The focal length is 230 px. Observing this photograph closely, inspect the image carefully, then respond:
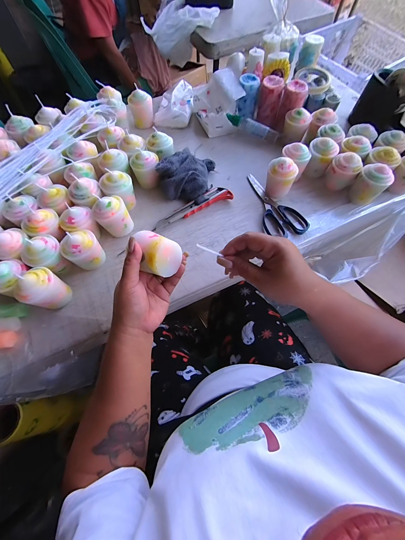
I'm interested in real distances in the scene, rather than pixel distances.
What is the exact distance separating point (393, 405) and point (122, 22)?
156.9cm

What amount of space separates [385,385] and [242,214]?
34.9 centimetres

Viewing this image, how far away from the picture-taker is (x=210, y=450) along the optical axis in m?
0.210

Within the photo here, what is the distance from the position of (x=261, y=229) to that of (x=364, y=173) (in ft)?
0.731

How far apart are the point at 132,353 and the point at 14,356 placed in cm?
20.8

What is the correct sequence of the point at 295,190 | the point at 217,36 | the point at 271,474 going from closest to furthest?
the point at 271,474 < the point at 295,190 < the point at 217,36

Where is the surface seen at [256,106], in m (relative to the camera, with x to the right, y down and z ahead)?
(0.138, -0.416, 0.579)

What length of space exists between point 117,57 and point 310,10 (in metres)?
0.839

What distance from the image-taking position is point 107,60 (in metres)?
1.025

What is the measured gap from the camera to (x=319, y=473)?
0.178m

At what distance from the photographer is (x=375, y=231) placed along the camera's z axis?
55.2cm

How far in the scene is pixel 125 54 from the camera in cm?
110.7

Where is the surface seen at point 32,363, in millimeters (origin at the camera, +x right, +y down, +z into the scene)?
(-261, 144, 349)

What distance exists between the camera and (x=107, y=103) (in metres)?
0.526

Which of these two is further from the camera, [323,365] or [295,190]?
[295,190]

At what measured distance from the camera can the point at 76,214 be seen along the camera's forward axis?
15.46 inches

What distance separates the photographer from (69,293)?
15.13 inches

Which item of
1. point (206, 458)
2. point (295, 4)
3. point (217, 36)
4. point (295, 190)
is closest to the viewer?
point (206, 458)

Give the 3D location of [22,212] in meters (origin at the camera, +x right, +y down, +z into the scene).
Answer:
(-0.320, -0.103, 0.405)

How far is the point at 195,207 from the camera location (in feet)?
1.511

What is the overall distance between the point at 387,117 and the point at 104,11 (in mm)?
1144

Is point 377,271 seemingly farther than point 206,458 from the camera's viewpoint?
Yes

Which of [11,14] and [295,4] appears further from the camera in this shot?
[11,14]
